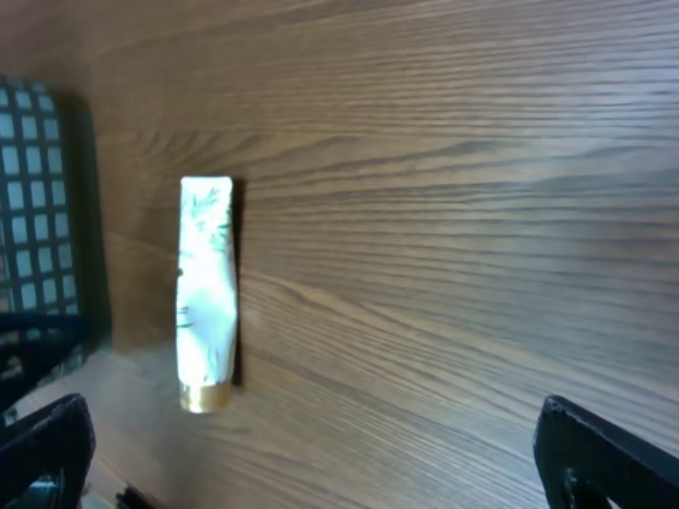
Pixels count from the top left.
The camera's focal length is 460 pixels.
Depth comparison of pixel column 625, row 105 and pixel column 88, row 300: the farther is pixel column 88, row 300.
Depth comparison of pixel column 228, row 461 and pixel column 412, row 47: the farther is pixel column 228, row 461.
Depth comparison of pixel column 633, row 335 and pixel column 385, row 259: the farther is pixel column 385, row 259.
